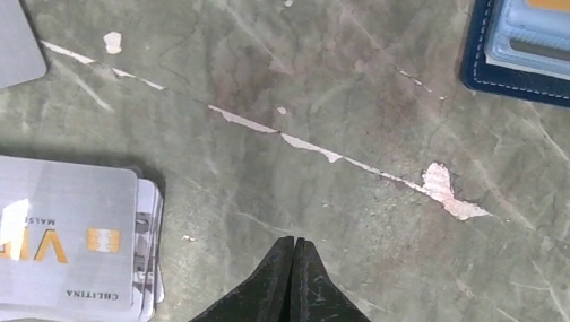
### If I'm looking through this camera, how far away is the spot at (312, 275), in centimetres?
10.8

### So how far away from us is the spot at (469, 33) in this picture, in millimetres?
173

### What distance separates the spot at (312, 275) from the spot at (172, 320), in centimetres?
10.5

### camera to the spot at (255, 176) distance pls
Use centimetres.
18.1

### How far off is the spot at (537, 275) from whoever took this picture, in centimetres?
19.5

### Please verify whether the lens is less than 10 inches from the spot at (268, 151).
Yes

